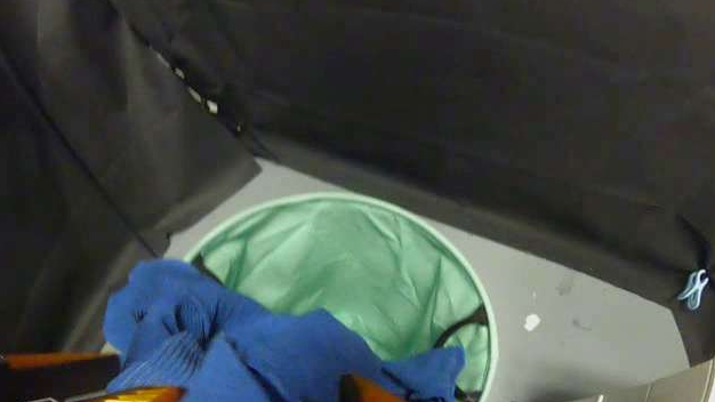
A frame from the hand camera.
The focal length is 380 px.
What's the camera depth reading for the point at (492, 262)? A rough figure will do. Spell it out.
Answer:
one thousand twenty-one millimetres
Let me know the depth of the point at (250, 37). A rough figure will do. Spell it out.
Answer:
seven hundred twenty-eight millimetres
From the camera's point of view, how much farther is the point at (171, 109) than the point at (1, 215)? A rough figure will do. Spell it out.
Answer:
three hundred thirty-eight millimetres
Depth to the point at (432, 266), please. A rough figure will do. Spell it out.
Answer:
five hundred ten millimetres
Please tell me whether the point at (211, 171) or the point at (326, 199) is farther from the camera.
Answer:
the point at (211, 171)
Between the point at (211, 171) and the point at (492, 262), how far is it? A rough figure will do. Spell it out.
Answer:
nine hundred one millimetres
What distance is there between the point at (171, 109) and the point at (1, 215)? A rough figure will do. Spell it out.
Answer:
five hundred fifty-four millimetres
